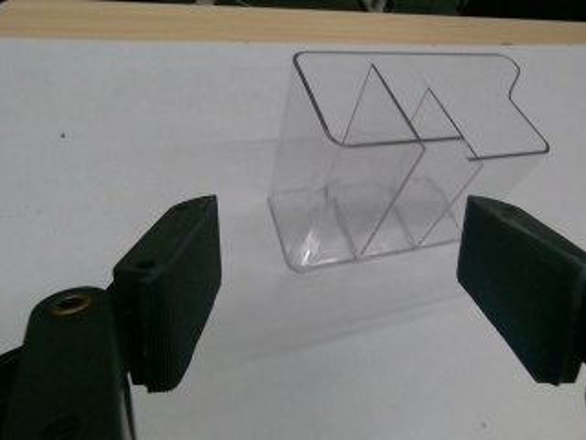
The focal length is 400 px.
How much farther into the scene does the spot at (17, 173) lie than the spot at (317, 356)? Approximately 33 mm.
Please determine whether the spot at (132, 231) is closer to the camera than the spot at (66, 44). Yes or no? Yes.
checking depth order, the spot at (273, 407) or the spot at (434, 30) nearer the camera? The spot at (273, 407).
Work out how far the spot at (390, 213) is from the camera's viewpoint. Approximately 204 mm.
How far apart are the spot at (390, 213) and the spot at (132, 231) in real space, point to point? Approximately 143 mm.
